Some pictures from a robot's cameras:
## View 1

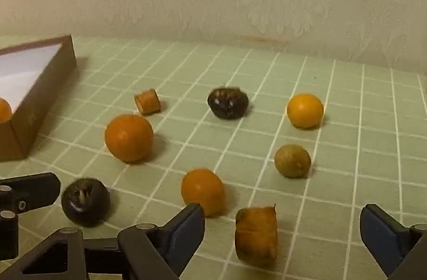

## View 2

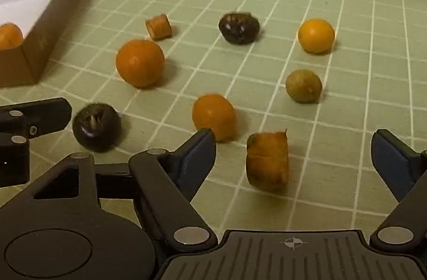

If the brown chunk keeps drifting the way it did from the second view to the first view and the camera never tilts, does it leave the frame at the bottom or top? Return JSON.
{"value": "bottom"}
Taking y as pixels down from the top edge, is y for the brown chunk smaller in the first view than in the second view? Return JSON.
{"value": "no"}
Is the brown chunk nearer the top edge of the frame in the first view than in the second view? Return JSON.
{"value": "no"}
